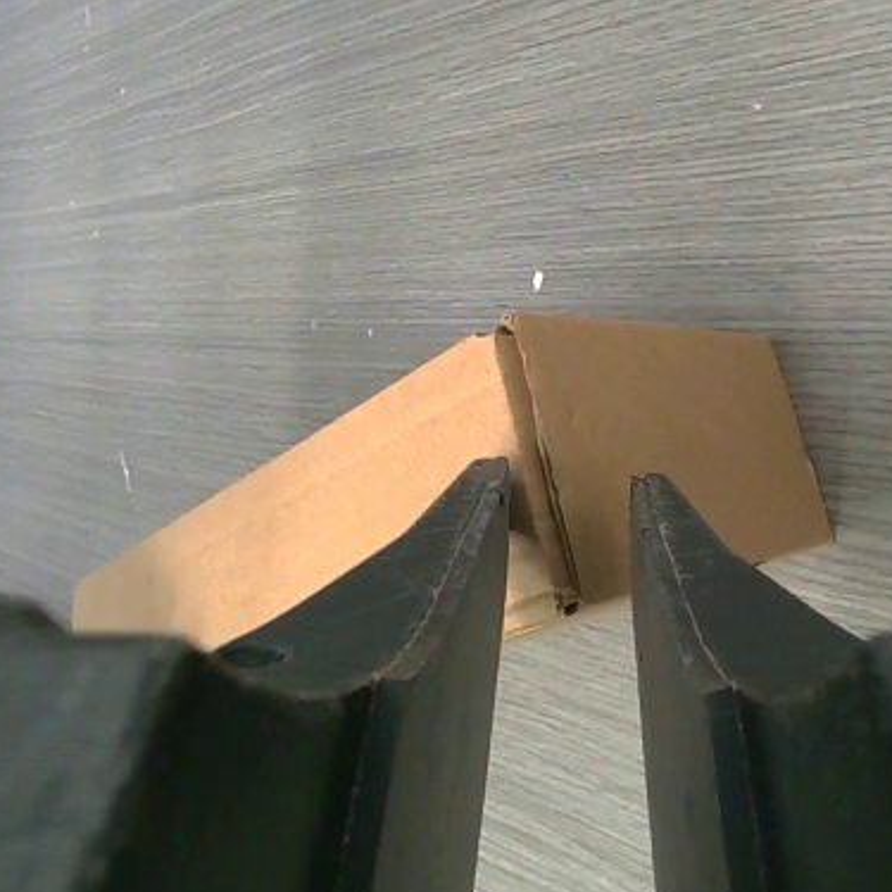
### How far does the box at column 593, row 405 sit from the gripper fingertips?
0.8 in

